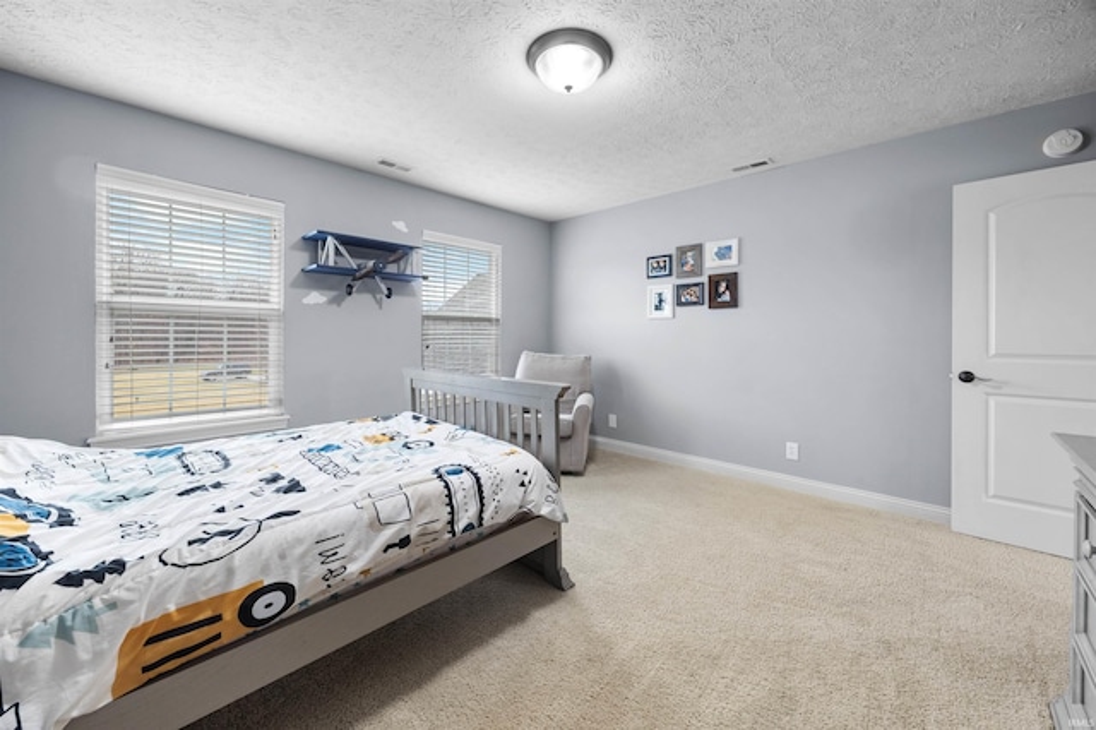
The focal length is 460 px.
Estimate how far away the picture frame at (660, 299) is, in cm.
407.8
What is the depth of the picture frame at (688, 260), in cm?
387.0
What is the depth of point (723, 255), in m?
3.69
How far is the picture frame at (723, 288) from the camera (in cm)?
368.9
